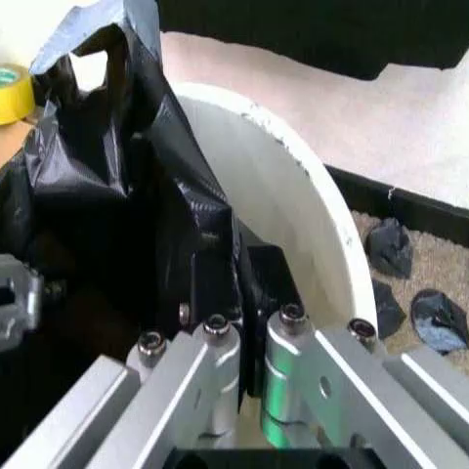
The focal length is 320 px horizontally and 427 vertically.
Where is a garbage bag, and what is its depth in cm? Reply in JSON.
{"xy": [440, 321], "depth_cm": 41.2}
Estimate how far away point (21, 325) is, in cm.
19.3
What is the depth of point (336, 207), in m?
0.174
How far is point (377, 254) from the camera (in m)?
0.458
